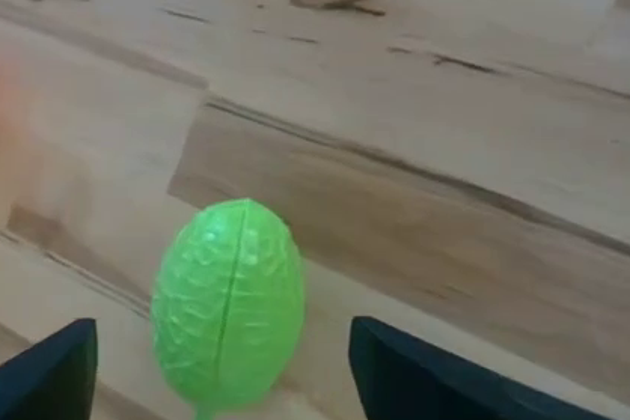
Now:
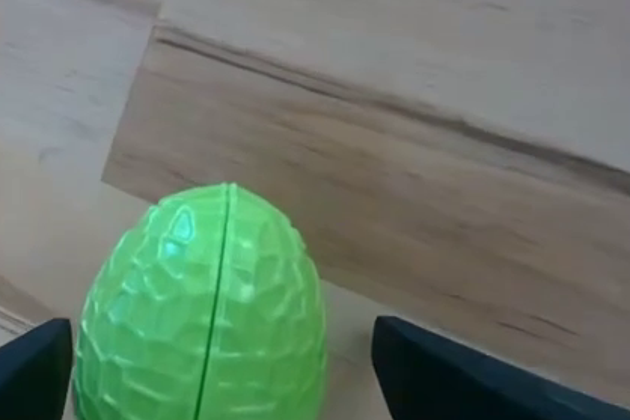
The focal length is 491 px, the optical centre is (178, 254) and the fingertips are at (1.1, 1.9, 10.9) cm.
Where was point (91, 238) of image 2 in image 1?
[157, 228]
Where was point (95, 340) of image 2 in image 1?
[165, 286]
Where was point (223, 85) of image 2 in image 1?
[248, 133]
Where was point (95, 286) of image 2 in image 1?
[164, 255]
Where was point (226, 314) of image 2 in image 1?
[241, 271]
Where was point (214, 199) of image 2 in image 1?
[236, 208]
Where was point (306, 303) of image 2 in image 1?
[287, 267]
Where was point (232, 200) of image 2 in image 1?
[246, 209]
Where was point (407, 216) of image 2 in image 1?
[363, 218]
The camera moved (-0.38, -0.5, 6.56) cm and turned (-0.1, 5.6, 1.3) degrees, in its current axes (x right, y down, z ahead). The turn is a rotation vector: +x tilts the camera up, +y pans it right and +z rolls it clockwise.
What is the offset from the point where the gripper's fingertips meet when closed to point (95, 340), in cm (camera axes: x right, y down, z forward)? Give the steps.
In image 1: (165, 286)
Lens distortion: small
Corrected for the turn = (165, 286) rotated by (0.1, -5.6, -1.3) degrees = (117, 286)
Shift in y = 286 - 340 = -54 px
Pixels from centre = 286 - 254 = 32 px
Depth = (focal length × move down - pixels from centre × move ahead) / shift = (491 × (-0.5) - 32 × 6.56) / (-54) = (-245.5 - 209.92) / (-54) = -455.42 / (-54) = 8.4 cm
Right of the camera = (x - centre x) × depth / focal length = (95 - 178) × 8.4 / 491 = -1.4 cm
Down from the camera = (y - centre y) × depth / focal length = (340 - 254) × 8.4 / 491 = 1.5 cm
Offset = (right, down, depth) - fingertips = (-1.4, 1.5, 8.4) - (1.1, 1.9, 10.9) = (-2.5, -0.4, -2.5) cm
Is that point where the fingertips would close? maybe
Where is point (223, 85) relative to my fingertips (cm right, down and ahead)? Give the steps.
In image 1: (248, 133)
Lens distortion: small
Corrected for the turn = (248, 133) rotated by (0.1, -5.6, -1.3) degrees = (197, 132)
Shift in y = 132 - 85 = 47 px
Pixels from centre = 132 - 254 = -122 px
Depth = (focal length × move down - pixels from centre × move ahead) / shift = (491 × (-0.5) - (-122) × 6.56) / 47 = (-245.5 - (-800.32)) / 47 = 554.82 / 47 = 11.8 cm
Right of the camera = (x - centre x) × depth / focal length = (223 - 178) × 11.8 / 491 = 1.1 cm
Down from the camera = (y - centre y) × depth / focal length = (85 - 254) × 11.8 / 491 = -4.1 cm
Offset = (right, down, depth) - fingertips = (1.1, -4.1, 11.8) - (1.1, 1.9, 10.9) = (0.0, -6.0, 0.9) cm
Is that point where the fingertips would close? no
